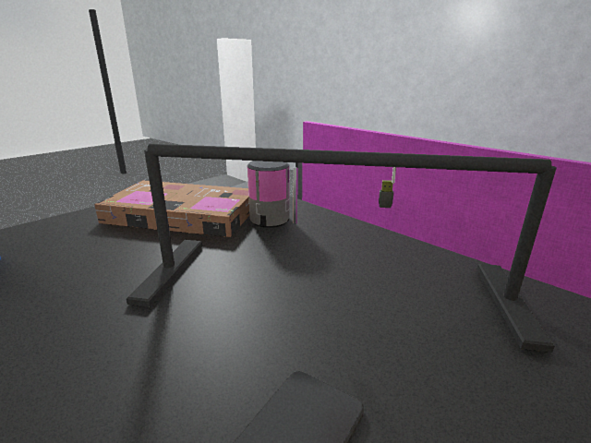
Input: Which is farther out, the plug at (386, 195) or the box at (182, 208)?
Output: the box
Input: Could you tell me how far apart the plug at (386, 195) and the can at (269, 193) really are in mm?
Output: 256 millimetres
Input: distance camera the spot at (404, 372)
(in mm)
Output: 350 millimetres
